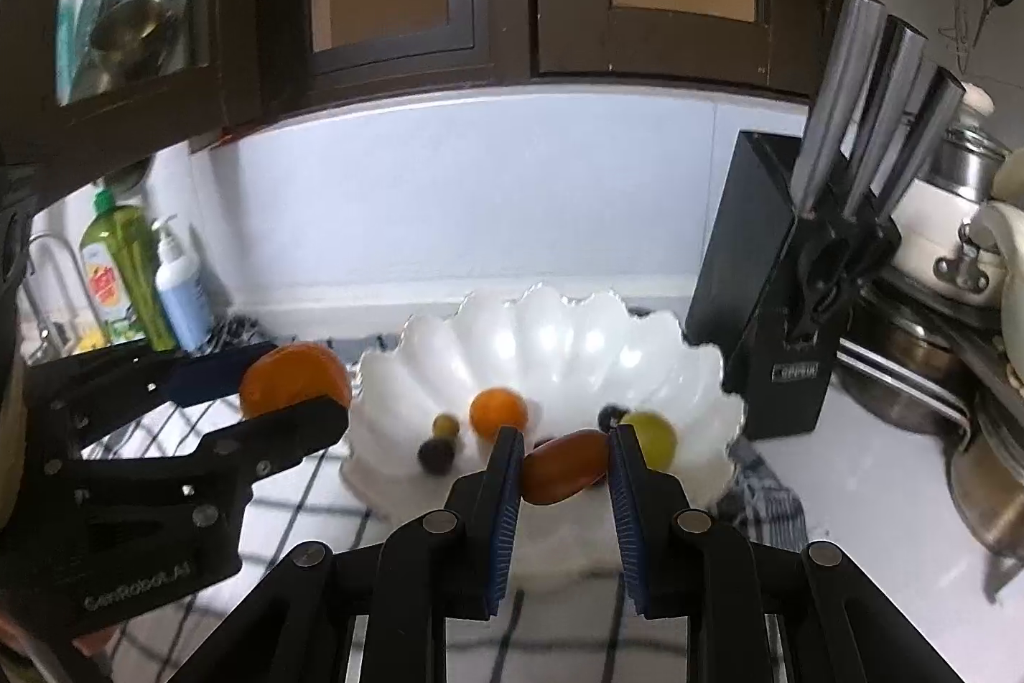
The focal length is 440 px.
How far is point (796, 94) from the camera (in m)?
0.424
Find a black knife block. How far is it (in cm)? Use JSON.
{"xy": [747, 292], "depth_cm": 29.6}
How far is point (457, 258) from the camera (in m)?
0.452
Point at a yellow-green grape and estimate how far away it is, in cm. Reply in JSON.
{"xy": [656, 434], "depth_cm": 28.5}
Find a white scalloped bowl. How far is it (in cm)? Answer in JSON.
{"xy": [572, 357], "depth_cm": 40.5}
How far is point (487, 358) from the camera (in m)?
0.402
